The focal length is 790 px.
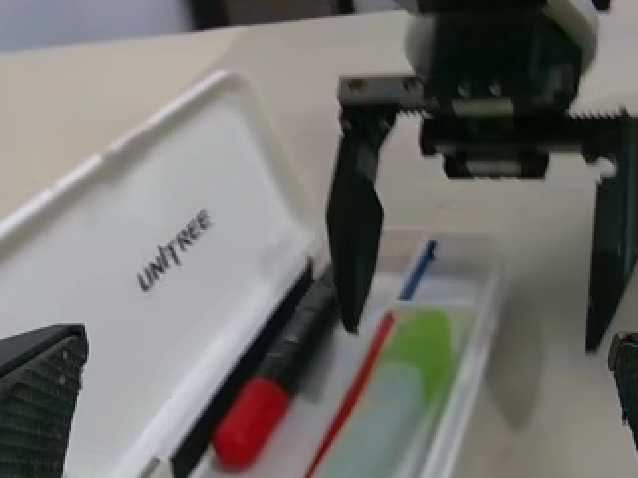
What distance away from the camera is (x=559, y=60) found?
0.258 m

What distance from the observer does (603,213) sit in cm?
26.1

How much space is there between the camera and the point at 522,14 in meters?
0.241

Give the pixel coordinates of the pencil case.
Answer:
(159,324)

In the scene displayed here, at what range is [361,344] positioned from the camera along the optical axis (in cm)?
31.2

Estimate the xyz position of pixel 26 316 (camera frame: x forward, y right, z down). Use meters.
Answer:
(0.229, -0.088, 0.023)

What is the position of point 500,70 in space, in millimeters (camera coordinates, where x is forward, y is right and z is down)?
(250, 56, -52)

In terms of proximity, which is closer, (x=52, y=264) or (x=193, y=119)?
(x=52, y=264)

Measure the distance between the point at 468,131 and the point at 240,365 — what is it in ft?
0.400

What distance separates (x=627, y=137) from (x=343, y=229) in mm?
103

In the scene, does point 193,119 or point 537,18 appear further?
point 193,119

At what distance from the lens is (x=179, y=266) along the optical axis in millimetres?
290

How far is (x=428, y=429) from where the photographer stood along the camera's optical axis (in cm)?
26.1

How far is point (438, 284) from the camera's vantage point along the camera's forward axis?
1.117 feet

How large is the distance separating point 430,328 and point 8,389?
0.241m

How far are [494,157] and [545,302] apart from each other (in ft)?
0.212

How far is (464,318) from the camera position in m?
0.311
